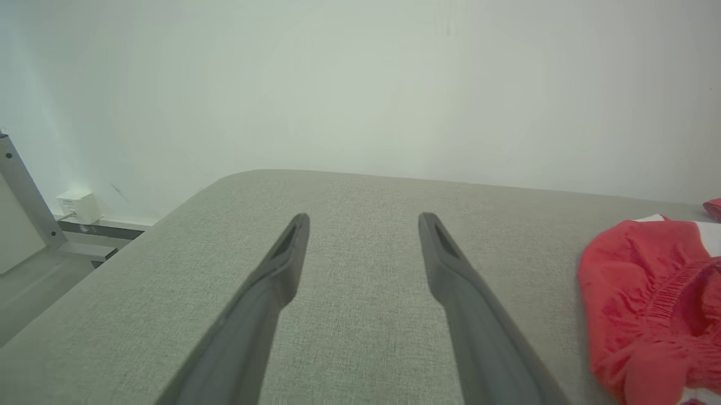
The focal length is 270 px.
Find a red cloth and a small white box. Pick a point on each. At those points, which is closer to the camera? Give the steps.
Red cloth: at (649, 277), depth ≈ 23.9 cm
Small white box: at (76, 200), depth ≈ 75.8 cm
Depths: 23.9 < 75.8
Answer: red cloth
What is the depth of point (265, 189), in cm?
44.3
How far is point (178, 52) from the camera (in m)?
0.587
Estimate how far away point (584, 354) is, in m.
0.207
